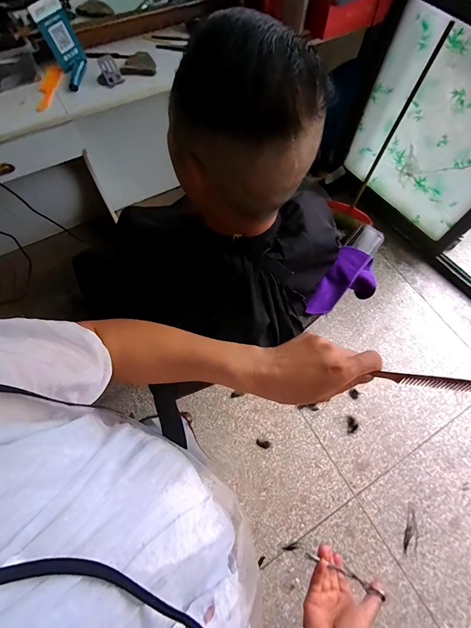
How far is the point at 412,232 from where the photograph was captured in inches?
65.00

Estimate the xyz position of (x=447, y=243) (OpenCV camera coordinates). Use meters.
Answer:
(1.088, -0.360, 1.531)

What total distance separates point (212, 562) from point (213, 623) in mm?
35

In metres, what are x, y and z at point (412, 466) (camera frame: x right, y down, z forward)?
(0.735, 0.633, 1.239)

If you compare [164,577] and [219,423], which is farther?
[219,423]

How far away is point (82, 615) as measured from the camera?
14.8cm

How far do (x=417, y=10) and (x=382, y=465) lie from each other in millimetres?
1791

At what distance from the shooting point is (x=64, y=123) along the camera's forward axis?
1065 millimetres

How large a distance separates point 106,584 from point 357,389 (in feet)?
4.48

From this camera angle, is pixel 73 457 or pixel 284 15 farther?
pixel 284 15

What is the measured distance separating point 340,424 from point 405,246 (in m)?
1.06

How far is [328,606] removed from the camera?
1.334ft

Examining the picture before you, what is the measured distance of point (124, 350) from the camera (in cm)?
31.8

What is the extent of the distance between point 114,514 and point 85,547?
2.5 centimetres

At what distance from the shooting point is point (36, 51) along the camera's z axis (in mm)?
959

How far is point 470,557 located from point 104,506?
153.7 centimetres

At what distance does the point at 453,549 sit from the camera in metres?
1.11

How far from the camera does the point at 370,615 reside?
1.243 feet

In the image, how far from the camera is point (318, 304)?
598 millimetres

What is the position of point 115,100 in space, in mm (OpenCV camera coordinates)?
(-449, -799, 1115)
